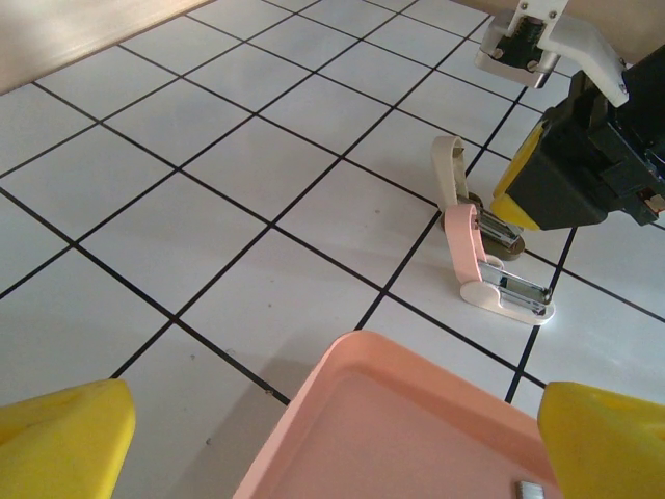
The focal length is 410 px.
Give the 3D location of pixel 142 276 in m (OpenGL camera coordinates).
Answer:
(-0.129, -0.017, -0.281)

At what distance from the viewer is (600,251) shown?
328 millimetres

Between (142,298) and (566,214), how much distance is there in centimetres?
27.3

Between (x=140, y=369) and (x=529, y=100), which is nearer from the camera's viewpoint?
(x=140, y=369)

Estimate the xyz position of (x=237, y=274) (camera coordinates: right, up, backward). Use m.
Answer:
(-0.065, -0.016, -0.288)

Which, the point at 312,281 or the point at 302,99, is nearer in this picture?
the point at 312,281

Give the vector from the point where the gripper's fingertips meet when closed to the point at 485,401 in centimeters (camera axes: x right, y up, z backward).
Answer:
(7.8, -4.3, -11.5)

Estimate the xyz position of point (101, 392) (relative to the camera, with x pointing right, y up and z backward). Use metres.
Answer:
(-0.047, -0.029, -0.083)

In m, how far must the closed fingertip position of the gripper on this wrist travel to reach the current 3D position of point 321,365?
0.122

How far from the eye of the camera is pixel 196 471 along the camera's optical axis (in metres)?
0.214

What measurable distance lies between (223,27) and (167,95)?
151mm

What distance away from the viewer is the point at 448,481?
8.57 inches

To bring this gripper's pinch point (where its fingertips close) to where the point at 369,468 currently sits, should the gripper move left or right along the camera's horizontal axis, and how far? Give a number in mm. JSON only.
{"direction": "right", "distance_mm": 19}

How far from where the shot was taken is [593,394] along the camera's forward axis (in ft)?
0.268

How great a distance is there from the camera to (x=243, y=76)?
0.436 m

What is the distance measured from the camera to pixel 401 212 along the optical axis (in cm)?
33.6

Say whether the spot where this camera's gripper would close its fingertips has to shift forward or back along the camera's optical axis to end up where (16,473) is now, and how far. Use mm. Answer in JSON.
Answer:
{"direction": "back", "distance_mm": 32}

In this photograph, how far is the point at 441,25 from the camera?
54.6 centimetres

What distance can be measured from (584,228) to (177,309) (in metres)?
0.326

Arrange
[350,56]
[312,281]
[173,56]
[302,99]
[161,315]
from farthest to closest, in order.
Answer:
[350,56] > [173,56] > [302,99] > [312,281] > [161,315]

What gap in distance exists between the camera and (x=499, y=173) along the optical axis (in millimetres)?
375

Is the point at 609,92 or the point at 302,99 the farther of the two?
the point at 302,99

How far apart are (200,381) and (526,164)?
23.1cm

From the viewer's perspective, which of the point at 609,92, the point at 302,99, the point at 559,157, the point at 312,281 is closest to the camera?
the point at 609,92

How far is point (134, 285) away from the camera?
277 mm

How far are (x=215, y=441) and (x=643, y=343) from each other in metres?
0.287

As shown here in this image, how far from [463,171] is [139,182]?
0.835 feet
